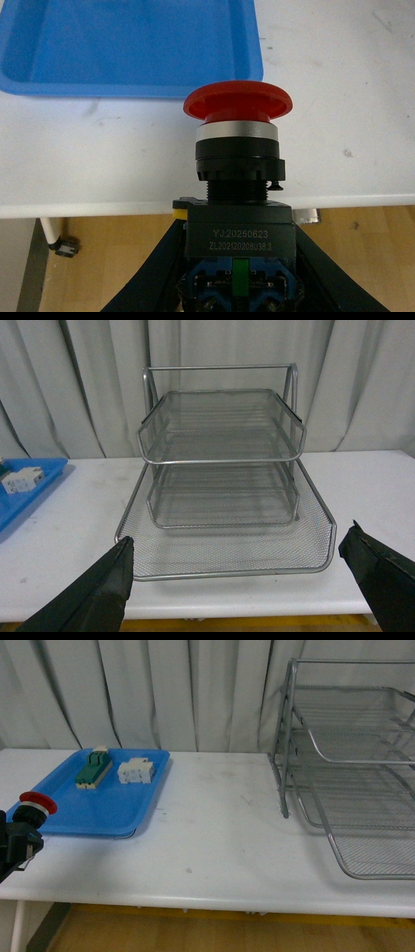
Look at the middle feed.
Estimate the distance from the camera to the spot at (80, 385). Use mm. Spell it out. Six hundred thirty-four millimetres
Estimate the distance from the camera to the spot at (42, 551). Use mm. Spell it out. Four hundred forty-six millimetres
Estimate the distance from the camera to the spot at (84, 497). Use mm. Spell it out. Five hundred seventy-nine millimetres
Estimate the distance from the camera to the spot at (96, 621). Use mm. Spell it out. Seventy-two millimetres
